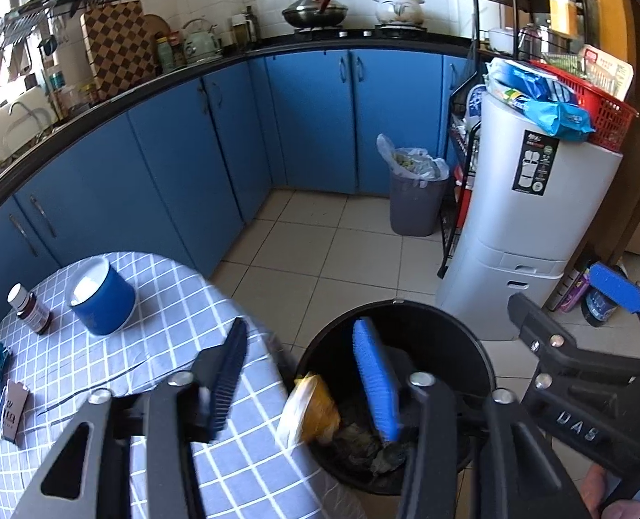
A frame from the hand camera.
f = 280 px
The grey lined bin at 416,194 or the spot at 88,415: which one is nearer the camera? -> the spot at 88,415
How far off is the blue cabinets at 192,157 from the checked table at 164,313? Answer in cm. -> around 76.9 centimeters
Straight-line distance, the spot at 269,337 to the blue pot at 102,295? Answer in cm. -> around 17.7 centimeters
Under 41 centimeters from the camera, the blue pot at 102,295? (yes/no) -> yes
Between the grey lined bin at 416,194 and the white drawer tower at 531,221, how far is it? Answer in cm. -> around 56.9 centimeters
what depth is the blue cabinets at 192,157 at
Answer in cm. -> around 85.1 centimeters
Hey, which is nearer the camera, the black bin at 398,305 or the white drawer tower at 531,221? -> the black bin
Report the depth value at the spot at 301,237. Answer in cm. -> around 125.7 centimeters
